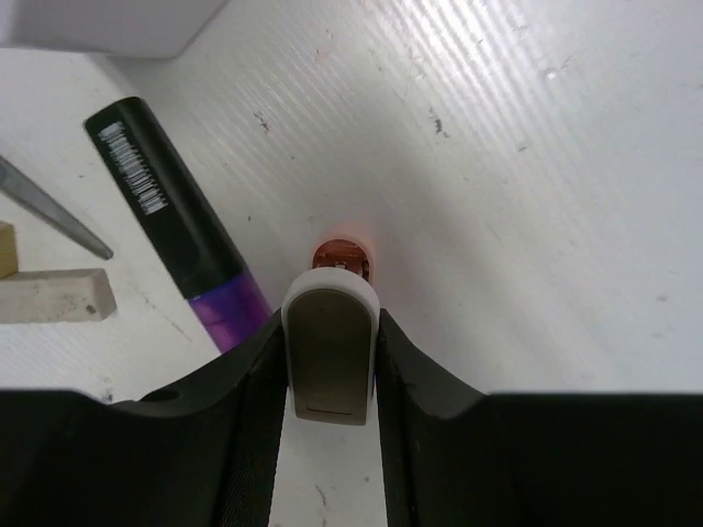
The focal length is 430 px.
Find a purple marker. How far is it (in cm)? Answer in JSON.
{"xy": [205, 266], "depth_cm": 16.2}
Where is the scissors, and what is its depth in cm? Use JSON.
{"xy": [18, 187], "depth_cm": 17.0}
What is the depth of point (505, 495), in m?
0.04
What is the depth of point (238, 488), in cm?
8.3
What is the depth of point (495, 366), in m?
0.18
